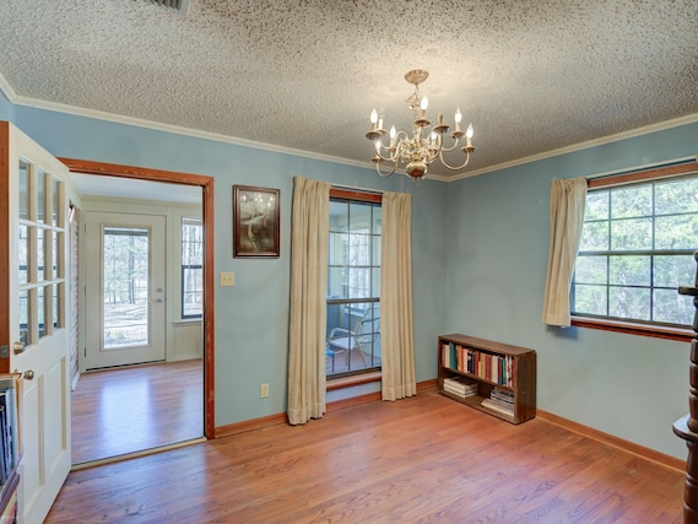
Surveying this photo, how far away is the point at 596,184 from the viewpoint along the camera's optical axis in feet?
9.79

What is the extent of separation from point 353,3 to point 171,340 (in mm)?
5113

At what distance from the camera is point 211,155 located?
9.67 feet

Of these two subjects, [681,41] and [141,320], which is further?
[141,320]

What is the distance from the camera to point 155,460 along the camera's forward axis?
2.60m

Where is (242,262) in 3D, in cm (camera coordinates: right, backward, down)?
(-89, -305, 0)

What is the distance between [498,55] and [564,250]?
6.40ft

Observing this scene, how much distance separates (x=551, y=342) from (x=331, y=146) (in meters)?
2.59

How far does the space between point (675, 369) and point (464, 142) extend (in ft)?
7.21

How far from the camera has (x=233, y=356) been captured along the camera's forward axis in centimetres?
301

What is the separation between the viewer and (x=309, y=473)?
2.44 metres

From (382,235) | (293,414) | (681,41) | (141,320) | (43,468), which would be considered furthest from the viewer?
(141,320)

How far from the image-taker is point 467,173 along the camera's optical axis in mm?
4011

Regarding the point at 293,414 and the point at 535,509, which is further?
the point at 293,414

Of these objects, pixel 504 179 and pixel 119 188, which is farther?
pixel 119 188

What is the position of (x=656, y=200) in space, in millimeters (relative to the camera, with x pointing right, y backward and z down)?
(2251, -2709, -448)

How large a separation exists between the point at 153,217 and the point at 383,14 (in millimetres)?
4712

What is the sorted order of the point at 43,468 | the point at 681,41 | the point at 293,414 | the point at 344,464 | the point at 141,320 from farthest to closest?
the point at 141,320, the point at 293,414, the point at 344,464, the point at 43,468, the point at 681,41

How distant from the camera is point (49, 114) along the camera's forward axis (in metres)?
2.36

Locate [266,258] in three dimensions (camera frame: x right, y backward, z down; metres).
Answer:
(-0.71, -3.16, -0.03)

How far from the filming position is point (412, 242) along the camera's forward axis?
4.05 meters

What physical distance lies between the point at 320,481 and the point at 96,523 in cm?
123

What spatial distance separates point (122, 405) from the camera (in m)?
3.59
